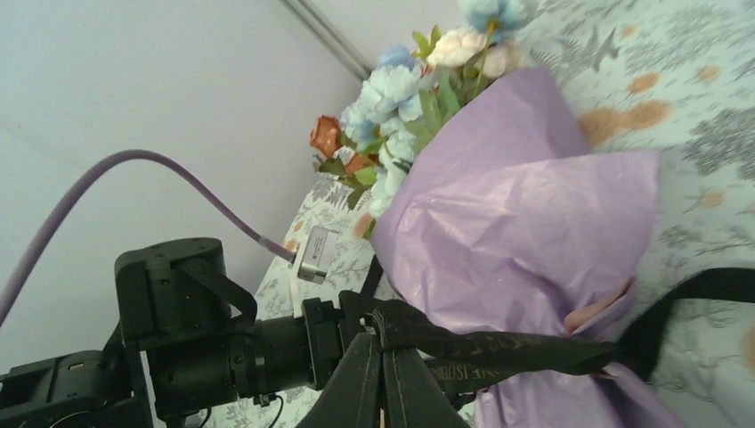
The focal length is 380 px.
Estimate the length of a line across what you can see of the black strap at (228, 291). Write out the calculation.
Physical span: about 6.4 cm
Endpoints: (187, 260), (256, 312)
Span in pixels = sqrt((256 - 187)^2 + (312 - 260)^2) = 86 px
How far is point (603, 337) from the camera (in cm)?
24.4
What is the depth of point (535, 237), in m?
0.259
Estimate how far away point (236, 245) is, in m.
0.645
